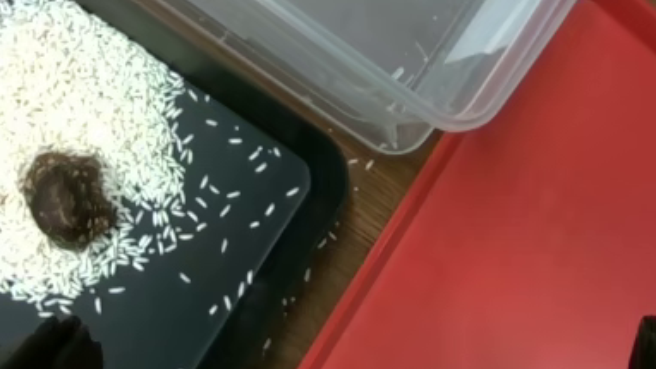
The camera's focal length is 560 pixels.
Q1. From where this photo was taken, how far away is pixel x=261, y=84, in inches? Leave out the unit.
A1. 11.3

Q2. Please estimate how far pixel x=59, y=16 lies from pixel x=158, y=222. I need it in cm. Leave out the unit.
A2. 10.9

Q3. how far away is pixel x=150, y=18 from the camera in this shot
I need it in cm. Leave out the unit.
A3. 26.2

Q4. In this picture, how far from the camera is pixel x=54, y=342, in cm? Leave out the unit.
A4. 8.8

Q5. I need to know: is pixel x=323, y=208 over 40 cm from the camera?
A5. nope

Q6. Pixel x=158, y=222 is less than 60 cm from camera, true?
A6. yep

